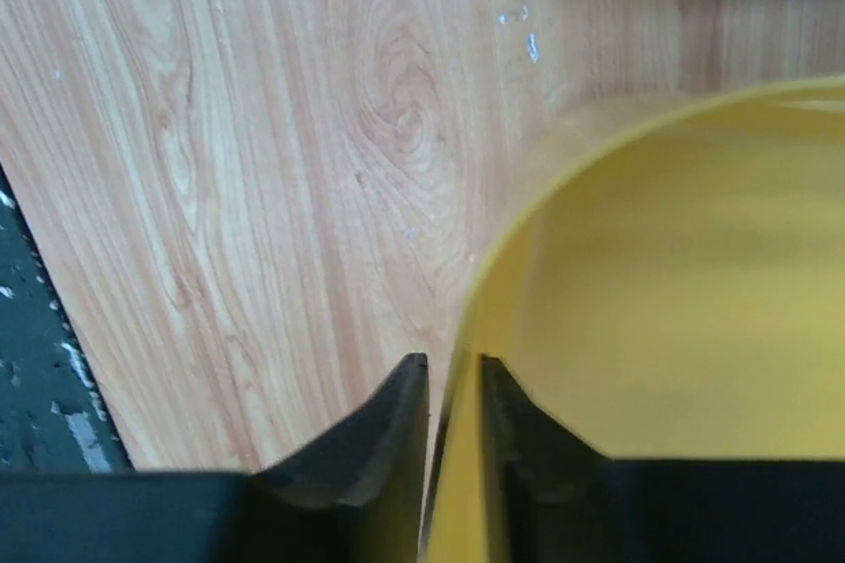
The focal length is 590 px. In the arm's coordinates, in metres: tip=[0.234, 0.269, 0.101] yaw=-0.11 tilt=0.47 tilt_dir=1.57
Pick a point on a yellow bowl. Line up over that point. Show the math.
Yellow bowl: at (757, 294)
Spot straight below the gripper: (454, 254)
Offset right in the image ≈ 0.114 m
Offset up in the image ≈ -0.014 m
Image right, in the arm's axes = (cos(yaw), sin(yaw)) = (cos(-0.11), sin(-0.11)) = (0.994, -0.110)
Image up, in the arm's axes = (-sin(yaw), cos(yaw)) = (0.110, 0.994)
Move = offset right × image right + offset up × image up = 0.114 × (0.994, -0.110) + (-0.014) × (0.110, 0.994) = (0.112, -0.026) m
Goal = tip + move = (0.234, 0.269) + (0.112, -0.026) = (0.346, 0.243) m
Length of the move = √(0.112² + (-0.026)²) = 0.115 m
Lined up before the move (within 0.02 m)? 0.115 ≥ 0.02, so no
